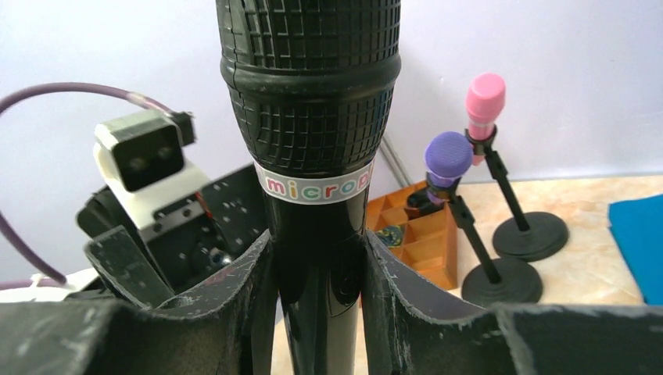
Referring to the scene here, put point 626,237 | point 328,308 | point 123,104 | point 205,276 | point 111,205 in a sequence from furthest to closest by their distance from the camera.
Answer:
point 123,104 > point 626,237 > point 111,205 > point 205,276 > point 328,308

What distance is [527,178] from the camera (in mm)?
729

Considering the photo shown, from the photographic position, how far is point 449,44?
675 mm

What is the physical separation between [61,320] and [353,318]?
113mm

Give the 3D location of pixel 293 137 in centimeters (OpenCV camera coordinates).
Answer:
(-0.9, -1.3, 8.3)

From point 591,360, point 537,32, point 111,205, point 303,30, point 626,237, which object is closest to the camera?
point 591,360

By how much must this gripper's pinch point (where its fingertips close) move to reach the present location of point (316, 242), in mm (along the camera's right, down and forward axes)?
(-1, -4, -43)

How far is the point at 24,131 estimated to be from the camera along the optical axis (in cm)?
58.4

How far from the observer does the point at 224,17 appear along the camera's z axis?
2.94 inches

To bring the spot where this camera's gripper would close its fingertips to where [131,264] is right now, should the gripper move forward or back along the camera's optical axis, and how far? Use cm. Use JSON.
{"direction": "forward", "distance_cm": 3.4}

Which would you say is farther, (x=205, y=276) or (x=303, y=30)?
(x=205, y=276)

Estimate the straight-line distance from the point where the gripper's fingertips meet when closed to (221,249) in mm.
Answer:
116

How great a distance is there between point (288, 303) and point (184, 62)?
727 millimetres

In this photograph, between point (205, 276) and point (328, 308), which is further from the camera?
point (205, 276)

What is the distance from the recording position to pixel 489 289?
0.488m

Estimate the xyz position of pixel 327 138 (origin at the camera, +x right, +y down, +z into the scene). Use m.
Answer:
(-0.001, -0.013, 0.084)

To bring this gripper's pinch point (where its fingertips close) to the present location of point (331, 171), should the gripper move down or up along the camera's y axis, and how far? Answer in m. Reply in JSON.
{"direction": "up", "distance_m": 0.025}

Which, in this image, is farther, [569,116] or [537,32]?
[569,116]

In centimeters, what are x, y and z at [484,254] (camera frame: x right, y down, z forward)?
(21.6, 9.2, 47.7)

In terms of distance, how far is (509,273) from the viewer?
1.613 ft

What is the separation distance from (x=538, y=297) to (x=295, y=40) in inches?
19.94

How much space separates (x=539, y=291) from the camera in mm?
452

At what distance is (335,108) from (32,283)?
0.399 meters

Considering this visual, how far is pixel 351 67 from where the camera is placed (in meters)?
0.076

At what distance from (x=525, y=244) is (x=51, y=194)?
2.670 ft

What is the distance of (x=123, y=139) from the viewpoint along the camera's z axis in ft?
0.632
